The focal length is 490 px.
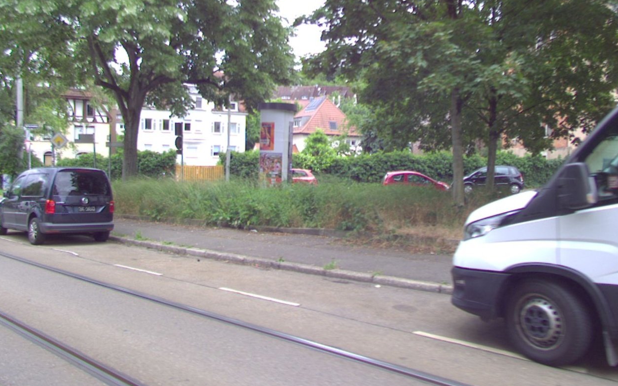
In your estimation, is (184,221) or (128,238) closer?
(128,238)

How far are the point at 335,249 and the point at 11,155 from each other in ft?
108

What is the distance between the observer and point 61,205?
11183mm

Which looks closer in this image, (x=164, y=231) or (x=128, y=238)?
(x=128, y=238)

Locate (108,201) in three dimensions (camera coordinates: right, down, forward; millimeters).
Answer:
(-4885, 212, 12022)

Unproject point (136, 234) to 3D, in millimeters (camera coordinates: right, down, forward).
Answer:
(-4283, 986, 12273)

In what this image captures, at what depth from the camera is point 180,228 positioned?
13.9m

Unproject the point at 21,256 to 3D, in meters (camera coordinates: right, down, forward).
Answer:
(-5.47, 1.18, 9.36)

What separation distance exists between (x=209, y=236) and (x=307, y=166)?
20448 millimetres

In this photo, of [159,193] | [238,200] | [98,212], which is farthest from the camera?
[159,193]

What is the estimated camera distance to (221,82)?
73.1 feet

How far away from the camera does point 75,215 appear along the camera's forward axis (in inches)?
446

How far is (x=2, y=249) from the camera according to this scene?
34.7 feet

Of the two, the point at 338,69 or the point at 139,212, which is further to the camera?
the point at 139,212

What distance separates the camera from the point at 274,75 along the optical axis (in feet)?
58.6

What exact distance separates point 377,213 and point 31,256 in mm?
6848

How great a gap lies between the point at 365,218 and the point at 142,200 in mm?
8782

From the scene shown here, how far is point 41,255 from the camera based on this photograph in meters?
9.54

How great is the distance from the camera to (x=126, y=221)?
16060 mm

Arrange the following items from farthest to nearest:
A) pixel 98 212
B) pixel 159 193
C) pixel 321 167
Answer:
1. pixel 321 167
2. pixel 159 193
3. pixel 98 212

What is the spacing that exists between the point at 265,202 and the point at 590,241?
9113mm

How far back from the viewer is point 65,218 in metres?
11.2

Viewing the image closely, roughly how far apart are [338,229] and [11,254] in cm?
652
